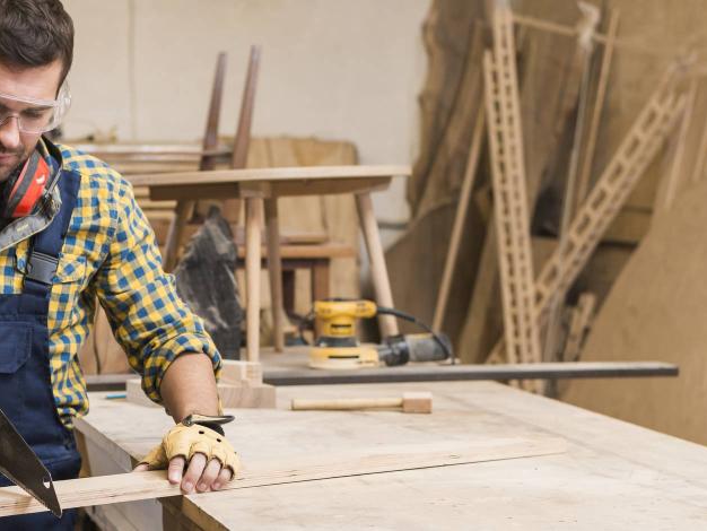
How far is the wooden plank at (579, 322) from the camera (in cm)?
557.8
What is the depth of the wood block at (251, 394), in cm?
295.3
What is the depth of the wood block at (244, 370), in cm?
300.4
